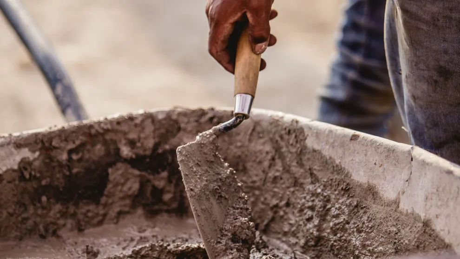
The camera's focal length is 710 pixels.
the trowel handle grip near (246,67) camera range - 104 cm.
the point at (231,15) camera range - 104 cm.
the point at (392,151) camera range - 94 cm.
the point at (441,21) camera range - 99 cm.
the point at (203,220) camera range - 99 cm.
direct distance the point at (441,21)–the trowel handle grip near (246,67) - 28 cm.
